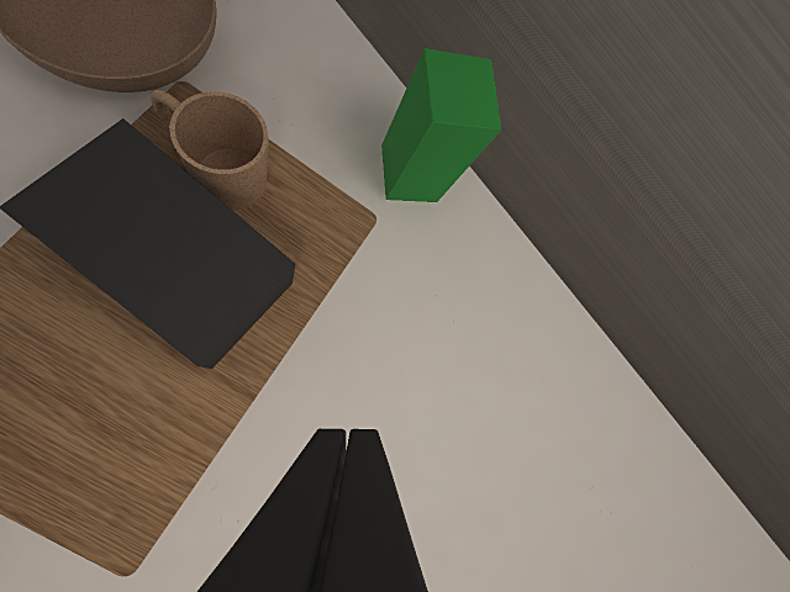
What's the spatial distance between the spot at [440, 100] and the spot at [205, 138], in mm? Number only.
233
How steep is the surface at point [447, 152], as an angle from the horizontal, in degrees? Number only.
90
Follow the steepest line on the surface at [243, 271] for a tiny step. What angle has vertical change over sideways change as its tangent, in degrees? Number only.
0
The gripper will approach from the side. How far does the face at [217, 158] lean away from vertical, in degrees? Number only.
89
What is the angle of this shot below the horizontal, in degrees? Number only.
70
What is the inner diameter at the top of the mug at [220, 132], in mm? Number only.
71
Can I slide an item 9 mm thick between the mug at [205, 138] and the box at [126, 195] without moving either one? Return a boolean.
False
